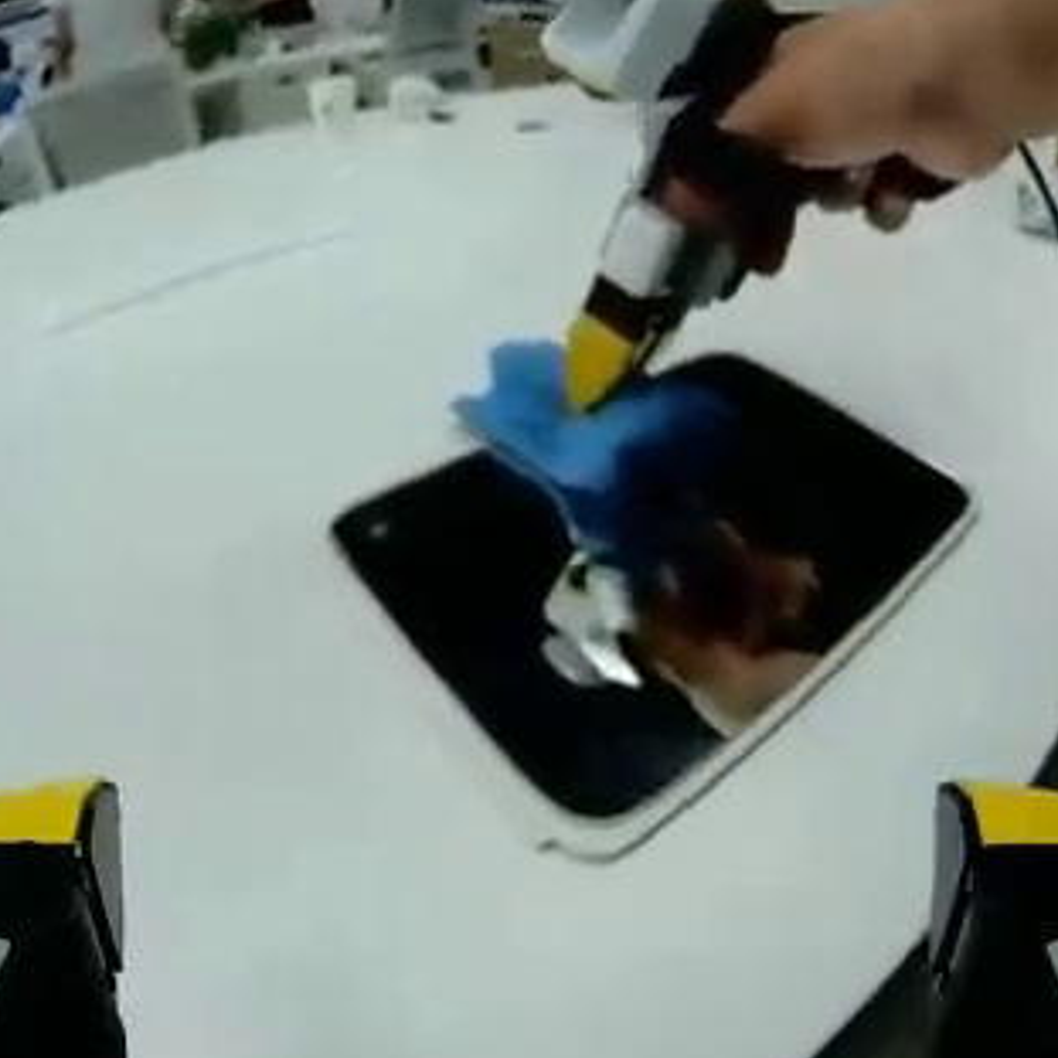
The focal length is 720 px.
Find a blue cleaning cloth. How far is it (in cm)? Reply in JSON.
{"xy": [617, 464], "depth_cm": 28.0}
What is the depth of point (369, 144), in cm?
87.1
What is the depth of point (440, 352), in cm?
39.4
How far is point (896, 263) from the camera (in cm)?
50.9
